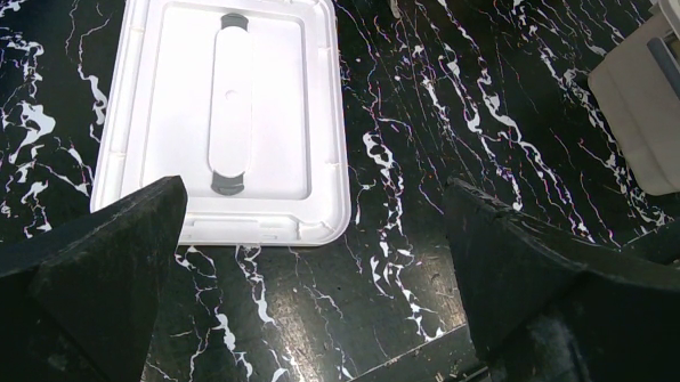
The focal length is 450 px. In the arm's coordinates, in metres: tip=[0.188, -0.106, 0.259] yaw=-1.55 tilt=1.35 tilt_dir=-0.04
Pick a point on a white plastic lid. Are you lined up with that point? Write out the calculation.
White plastic lid: at (227, 103)
Where the gripper would land if it went straight down: (240, 288)
Gap right in the image ≈ -0.026 m
Gap up in the image ≈ 0.171 m
Image right, in the arm's axes = (cos(yaw), sin(yaw)) = (cos(-1.55), sin(-1.55)) = (0.021, -1.000)
Image up, in the arm's axes = (-sin(yaw), cos(yaw)) = (1.000, 0.021)
Move = gap right · image right + gap up · image up = -0.026 · (0.021, -1.000) + 0.171 · (1.000, 0.021) = (0.170, 0.030) m
Target = tip + move = (0.188, -0.106) + (0.170, 0.030) = (0.358, -0.076) m
Distance to move = √(0.170² + 0.030²) = 0.173 m
Lined up (within 0.02 m)? 0.173 ≥ 0.02, so no
